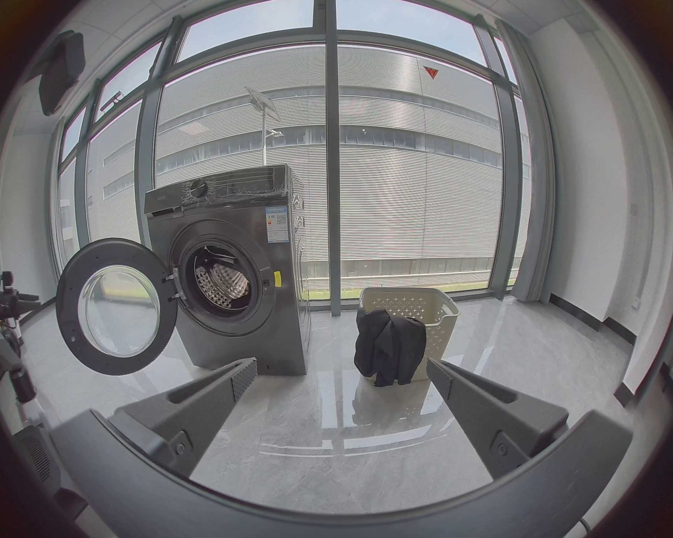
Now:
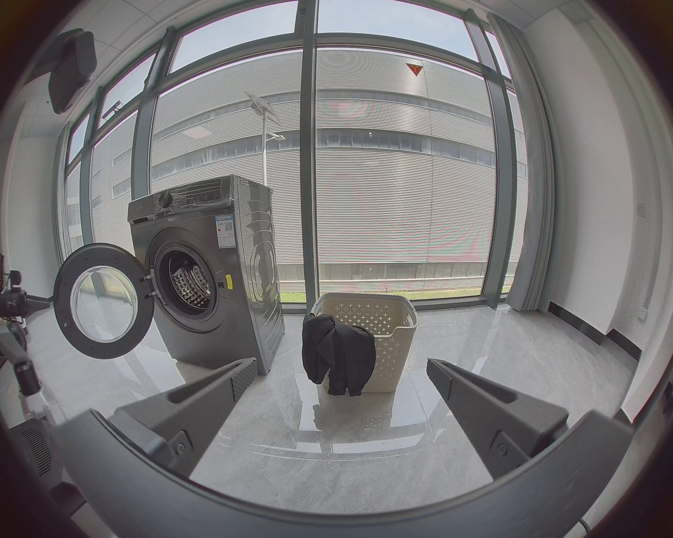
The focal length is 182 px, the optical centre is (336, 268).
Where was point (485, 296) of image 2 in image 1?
[492, 289]
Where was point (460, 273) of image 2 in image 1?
[468, 268]
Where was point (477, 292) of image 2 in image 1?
[485, 285]
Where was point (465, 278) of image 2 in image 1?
[473, 273]
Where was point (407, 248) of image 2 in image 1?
[423, 244]
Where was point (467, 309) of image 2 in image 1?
[476, 301]
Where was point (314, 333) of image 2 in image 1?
[372, 326]
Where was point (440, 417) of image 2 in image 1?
hidden
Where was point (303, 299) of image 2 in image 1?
[323, 296]
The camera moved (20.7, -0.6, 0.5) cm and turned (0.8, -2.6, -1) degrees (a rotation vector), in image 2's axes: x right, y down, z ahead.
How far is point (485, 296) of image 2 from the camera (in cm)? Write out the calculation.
Match in image 1: (492, 289)
Lens distortion: too large to triangulate
Depth by eye: about 131.3 cm
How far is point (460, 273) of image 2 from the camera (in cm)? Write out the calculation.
Match in image 1: (468, 268)
Lens distortion: too large to triangulate
Depth by eye: about 131.1 cm
